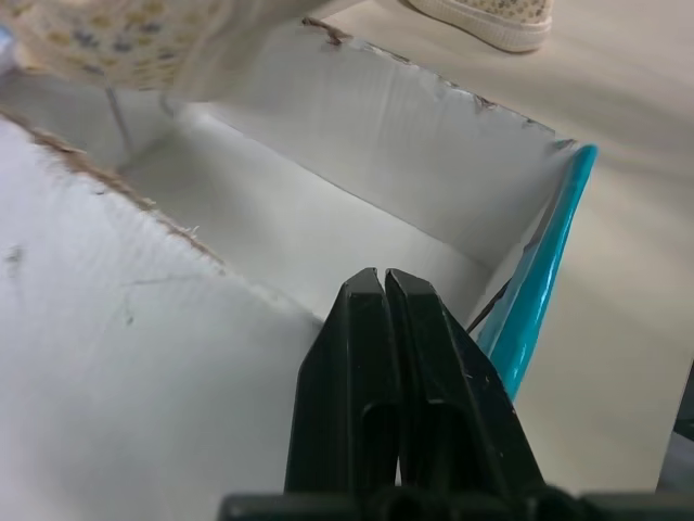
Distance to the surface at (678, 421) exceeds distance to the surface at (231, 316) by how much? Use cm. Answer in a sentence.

The gap is 10.3 centimetres.

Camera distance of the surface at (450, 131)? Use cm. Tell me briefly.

Roughly 17.4 centimetres from the viewpoint.

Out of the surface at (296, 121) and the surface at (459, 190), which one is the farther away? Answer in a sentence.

That would be the surface at (296, 121).

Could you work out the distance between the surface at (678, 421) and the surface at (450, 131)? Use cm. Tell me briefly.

Estimated: 16.5 centimetres.

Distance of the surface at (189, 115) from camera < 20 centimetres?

nope

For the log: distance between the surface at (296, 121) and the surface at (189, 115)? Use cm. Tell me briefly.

Somewhere around 7.3 centimetres.

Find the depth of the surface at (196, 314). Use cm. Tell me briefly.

Roughly 8.8 centimetres from the viewpoint.

